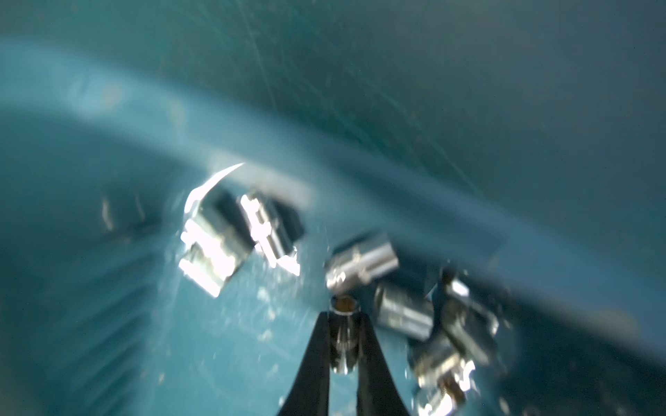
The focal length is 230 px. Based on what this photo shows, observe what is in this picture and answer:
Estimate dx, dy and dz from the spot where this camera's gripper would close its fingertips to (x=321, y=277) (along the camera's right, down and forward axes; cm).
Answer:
(-0.5, -2.2, -0.1)

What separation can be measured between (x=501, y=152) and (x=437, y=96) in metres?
0.029

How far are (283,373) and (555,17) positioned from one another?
160 millimetres

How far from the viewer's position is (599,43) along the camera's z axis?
0.071 m

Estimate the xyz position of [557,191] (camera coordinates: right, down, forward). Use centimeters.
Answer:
(7.9, -0.3, 8.2)

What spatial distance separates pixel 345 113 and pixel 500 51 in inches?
2.03

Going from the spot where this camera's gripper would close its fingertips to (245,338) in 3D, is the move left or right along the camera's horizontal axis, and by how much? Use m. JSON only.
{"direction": "left", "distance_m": 0.040}

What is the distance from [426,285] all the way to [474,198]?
0.035m

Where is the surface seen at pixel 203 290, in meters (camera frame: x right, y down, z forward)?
(-0.055, 0.036, 0.101)

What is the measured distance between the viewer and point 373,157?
0.273ft

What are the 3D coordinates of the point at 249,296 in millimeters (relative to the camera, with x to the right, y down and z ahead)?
(-35, 38, 100)

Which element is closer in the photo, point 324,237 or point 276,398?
point 324,237

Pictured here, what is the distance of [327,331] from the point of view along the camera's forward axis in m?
0.083

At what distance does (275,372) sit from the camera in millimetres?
108

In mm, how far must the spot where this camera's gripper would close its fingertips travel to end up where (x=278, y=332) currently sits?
26

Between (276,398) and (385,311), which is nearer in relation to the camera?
(385,311)

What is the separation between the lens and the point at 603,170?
3.09 inches

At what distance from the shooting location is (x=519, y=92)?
0.248 ft

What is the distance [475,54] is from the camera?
74mm

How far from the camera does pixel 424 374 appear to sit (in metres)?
0.087

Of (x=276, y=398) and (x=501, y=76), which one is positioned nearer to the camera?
(x=501, y=76)

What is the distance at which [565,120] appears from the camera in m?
0.076

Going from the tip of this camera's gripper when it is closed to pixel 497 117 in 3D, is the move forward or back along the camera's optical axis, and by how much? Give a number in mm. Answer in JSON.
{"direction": "back", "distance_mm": 17}

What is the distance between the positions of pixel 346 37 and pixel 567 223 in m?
0.099

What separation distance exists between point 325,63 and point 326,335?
87 mm
